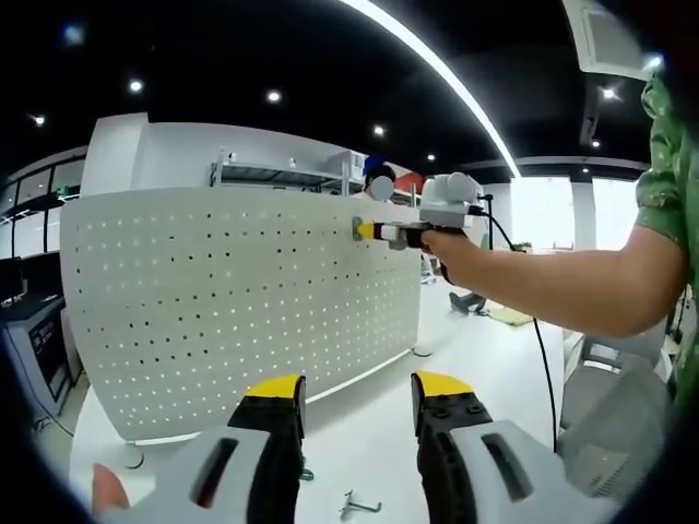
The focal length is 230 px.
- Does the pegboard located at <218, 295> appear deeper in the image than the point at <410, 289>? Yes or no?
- No
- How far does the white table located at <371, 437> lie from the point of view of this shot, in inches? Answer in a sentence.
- From the viewpoint of this photo, the white table located at <371, 437> is 11.3 in away.
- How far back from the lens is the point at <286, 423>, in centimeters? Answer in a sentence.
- From where the picture was taken, the point at <286, 423> is about 6.6 cm away.
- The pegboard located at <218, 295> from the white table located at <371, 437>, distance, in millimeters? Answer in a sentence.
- The direct distance between the pegboard located at <218, 295> and the white table located at <371, 437> works out to 306 mm.
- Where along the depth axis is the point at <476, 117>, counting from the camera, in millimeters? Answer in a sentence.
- Looking through the camera, the point at <476, 117> is about 2090 mm away.
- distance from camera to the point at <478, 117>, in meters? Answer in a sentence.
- In camera coordinates, the point at <478, 117> has a depth of 2.079 m.
